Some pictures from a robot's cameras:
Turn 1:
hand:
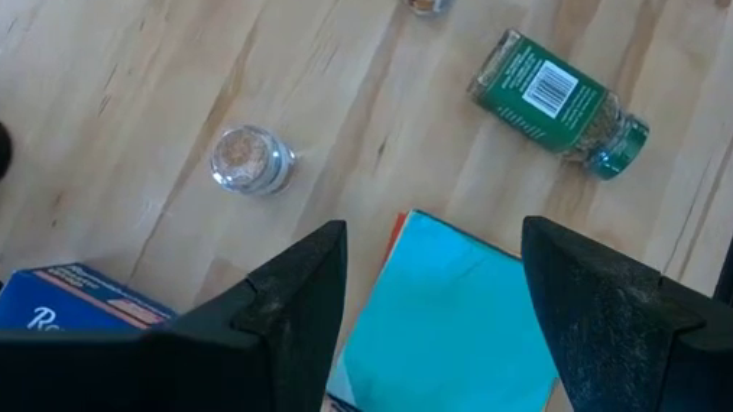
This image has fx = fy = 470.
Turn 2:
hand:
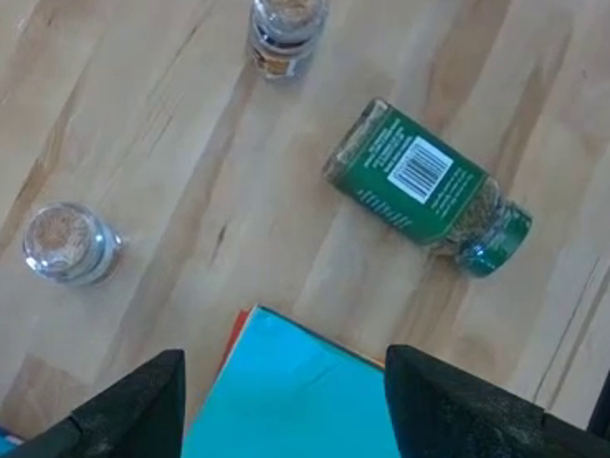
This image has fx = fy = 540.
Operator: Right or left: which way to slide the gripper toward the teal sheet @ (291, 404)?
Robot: right
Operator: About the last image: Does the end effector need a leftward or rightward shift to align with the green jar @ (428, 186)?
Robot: right
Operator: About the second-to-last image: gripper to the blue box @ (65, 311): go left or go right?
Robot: left
